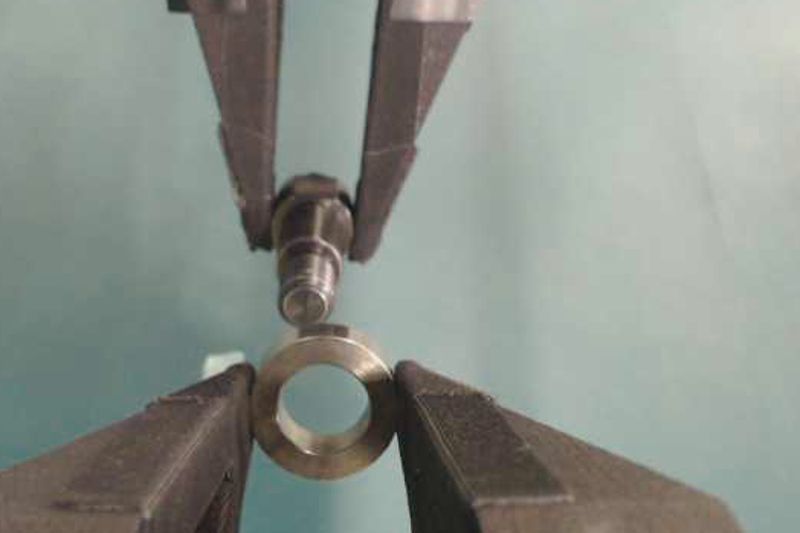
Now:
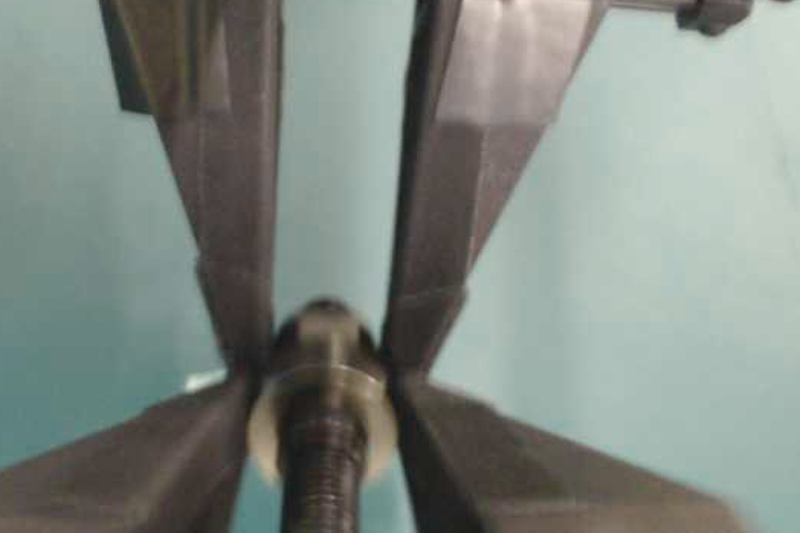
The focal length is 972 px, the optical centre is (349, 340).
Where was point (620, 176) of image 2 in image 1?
[565, 151]
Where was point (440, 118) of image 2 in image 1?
[393, 15]
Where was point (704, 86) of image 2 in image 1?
[638, 81]
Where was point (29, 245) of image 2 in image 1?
[67, 196]
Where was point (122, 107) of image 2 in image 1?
[169, 9]
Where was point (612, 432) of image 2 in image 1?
[557, 351]
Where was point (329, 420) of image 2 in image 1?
[315, 238]
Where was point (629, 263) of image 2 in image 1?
[573, 219]
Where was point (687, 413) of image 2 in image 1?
[621, 337]
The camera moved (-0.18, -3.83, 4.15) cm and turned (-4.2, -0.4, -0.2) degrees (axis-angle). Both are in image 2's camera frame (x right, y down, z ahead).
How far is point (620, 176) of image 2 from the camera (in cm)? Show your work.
Same point in image 1: (565, 151)
Lens distortion: small
Without the rotation = (565, 151) rotated by (4.2, 0.4, 0.2) degrees = (577, 76)
Parallax in y = 76 - 176 = -100 px
Pixels from centre = 76 - 340 = -264 px
Depth = (focal length * move down - pixels from centre * move ahead) / parallax = (972 * (-3.83) - (-264) * 4.15) / (-100) = (-3722.76 - (-1095.6)) / (-100) = -2627.16 / (-100) = 26.3 cm
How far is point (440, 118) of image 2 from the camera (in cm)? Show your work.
Same point in image 1: (393, 15)
Lens distortion: small
Without the rotation = (393, 15) rotated by (4.2, 0.4, 0.2) degrees = (402, -66)
Parallax in y = -66 - 118 = -184 px
Pixels from centre = -66 - 340 = -406 px
Depth = (focal length * move down - pixels from centre * move ahead) / parallax = (972 * (-3.83) - (-406) * 4.15) / (-184) = (-3722.76 - (-1684.9)) / (-184) = -2037.86 / (-184) = 11.1 cm
